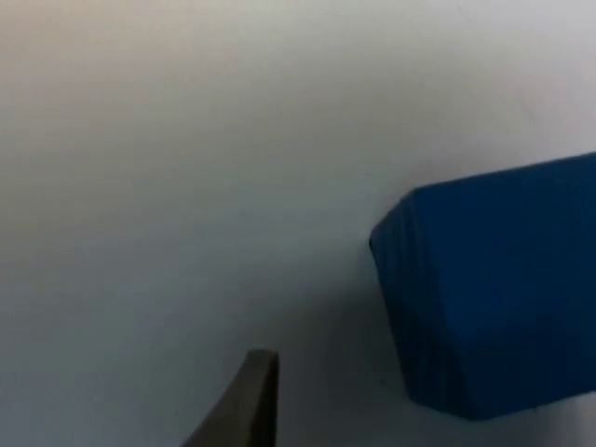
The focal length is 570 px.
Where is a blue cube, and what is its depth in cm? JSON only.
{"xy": [494, 290], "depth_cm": 11.7}
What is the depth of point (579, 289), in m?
0.118
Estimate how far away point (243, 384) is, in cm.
9.7
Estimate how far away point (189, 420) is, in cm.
15.6
